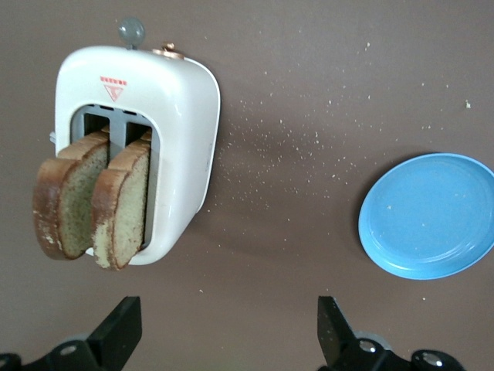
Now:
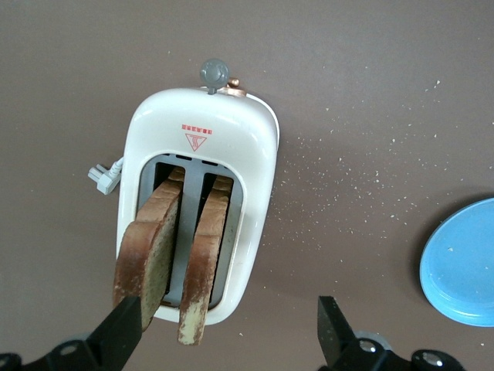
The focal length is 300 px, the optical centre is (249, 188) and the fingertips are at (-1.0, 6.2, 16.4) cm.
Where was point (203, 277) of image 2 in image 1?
[106, 202]
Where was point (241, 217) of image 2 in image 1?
[160, 162]
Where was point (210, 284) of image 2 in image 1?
[114, 209]
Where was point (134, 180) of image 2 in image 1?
[65, 129]
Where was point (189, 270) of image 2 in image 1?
[94, 196]
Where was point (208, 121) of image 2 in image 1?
[122, 73]
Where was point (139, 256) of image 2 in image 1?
[52, 185]
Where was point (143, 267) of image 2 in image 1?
[56, 195]
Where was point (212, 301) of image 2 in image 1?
[145, 241]
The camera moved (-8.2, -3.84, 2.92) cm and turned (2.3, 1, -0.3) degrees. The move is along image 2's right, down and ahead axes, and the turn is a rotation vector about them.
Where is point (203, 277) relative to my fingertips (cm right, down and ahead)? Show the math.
Same point in image 1: (106, 202)
Lens distortion: small
Without the rotation = (106, 202) rotated by (-2.3, -1, 0.3) degrees = (99, 213)
Disparity in x = 99 − 203 = -104 px
Pixels from centre = 99 − 249 = -150 px
Depth = (focal length × move right − pixels from centre × move ahead) / disparity = (300 × (-8.2) − (-150) × 2.92) / (-104) = (-2460 − (-438)) / (-104) = -2022 / (-104) = 19.4 cm
Right of the camera = (x − centre x) × depth / focal length = (203 − 249) × 19.4 / 300 = -3.0 cm
Down from the camera = (y − centre y) × depth / focal length = (277 − 188) × 19.4 / 300 = 5.8 cm
Offset = (right, down, depth) − fingertips = (-3.0, 5.8, 19.4) − (-1.0, 6.2, 16.4) = (-2.0, -0.4, 3.0) cm
If I closed now, would that point be between the fingertips? no
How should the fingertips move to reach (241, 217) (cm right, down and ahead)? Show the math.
Same point in image 1: (160, 162)
Lens distortion: small
Without the rotation = (160, 162) rotated by (-2.3, -1, 0.3) degrees = (155, 174)
Disparity in x = 155 − 241 = -86 px
Pixels from centre = 155 − 249 = -94 px
Depth = (focal length × move right − pixels from centre × move ahead) / disparity = (300 × (-8.2) − (-94) × 2.92) / (-86) = (-2460 − (-274.48)) / (-86) = -2185.52 / (-86) = 25.4 cm
Right of the camera = (x − centre x) × depth / focal length = (241 − 249) × 25.4 / 300 = -0.7 cm
Down from the camera = (y − centre y) × depth / focal length = (217 − 188) × 25.4 / 300 = 2.5 cm
Offset = (right, down, depth) − fingertips = (-0.7, 2.5, 25.4) − (-1.0, 6.2, 16.4) = (0.3, -3.7, 9.0) cm
If I closed now, would that point be between the fingertips? no
